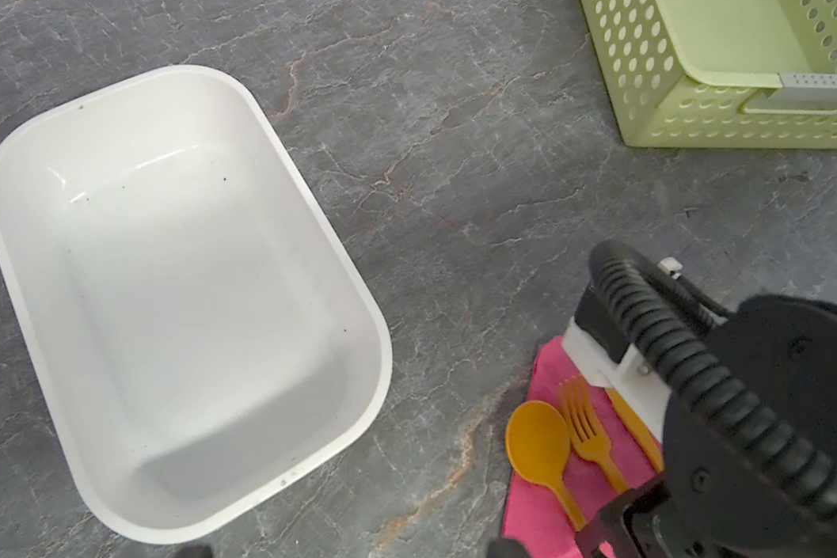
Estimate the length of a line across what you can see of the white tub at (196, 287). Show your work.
Real size ≈ 16.3 cm
Endpoints: (34, 369), (328, 222)
Size in the image = √((328 - 34)² + (369 - 222)²) = 329 px
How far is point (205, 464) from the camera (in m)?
0.31
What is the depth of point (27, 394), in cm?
31.9
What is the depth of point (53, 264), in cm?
32.6
